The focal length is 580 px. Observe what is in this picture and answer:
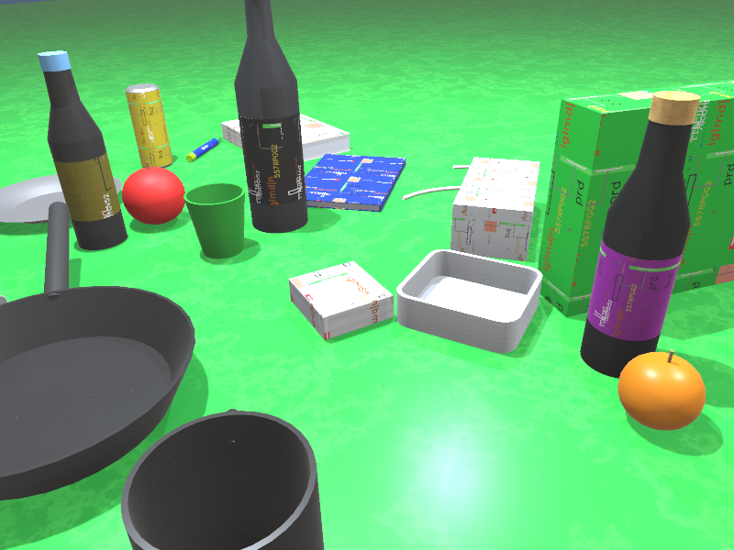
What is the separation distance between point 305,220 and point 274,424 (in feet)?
1.671

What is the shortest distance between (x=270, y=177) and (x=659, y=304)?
0.466 metres

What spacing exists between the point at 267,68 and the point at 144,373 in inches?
14.67

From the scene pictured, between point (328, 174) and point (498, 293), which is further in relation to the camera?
point (328, 174)

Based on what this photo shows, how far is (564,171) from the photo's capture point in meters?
0.543

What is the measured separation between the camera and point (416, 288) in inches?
23.99

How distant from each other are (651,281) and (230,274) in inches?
17.27

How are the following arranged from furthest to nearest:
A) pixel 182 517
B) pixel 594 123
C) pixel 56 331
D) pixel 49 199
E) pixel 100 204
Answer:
1. pixel 49 199
2. pixel 100 204
3. pixel 56 331
4. pixel 594 123
5. pixel 182 517

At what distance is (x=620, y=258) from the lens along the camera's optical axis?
1.491ft

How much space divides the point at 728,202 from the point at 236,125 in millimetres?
843

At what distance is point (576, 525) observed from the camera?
376mm

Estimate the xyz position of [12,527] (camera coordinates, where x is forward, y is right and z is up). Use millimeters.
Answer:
(384, -233, -166)

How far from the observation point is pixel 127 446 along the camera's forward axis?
1.405 feet

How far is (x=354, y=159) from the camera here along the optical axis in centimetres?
98.9

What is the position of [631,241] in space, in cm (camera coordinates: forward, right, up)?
(44.3, 20.1, 2.5)

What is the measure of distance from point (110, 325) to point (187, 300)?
87 mm

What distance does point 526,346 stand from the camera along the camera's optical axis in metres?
0.542

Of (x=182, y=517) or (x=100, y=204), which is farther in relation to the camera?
(x=100, y=204)

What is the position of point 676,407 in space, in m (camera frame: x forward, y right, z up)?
(0.416, 0.221, -0.094)

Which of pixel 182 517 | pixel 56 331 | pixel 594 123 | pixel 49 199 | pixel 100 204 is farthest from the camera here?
pixel 49 199

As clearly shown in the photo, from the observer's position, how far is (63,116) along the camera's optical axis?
66.4 cm

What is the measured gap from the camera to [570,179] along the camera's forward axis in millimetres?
537

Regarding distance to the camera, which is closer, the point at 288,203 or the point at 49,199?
the point at 288,203
